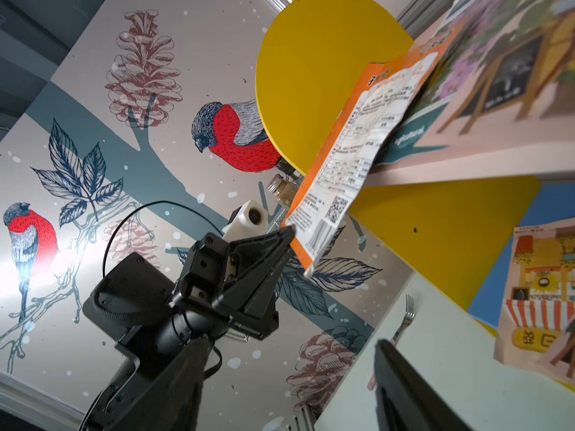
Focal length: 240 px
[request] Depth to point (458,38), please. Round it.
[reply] 14 cm.
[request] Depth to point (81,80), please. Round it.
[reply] 53 cm.
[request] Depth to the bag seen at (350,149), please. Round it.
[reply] 18 cm.
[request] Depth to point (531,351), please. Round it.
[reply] 25 cm.
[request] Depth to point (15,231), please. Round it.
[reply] 53 cm.
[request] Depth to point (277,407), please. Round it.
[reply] 68 cm.
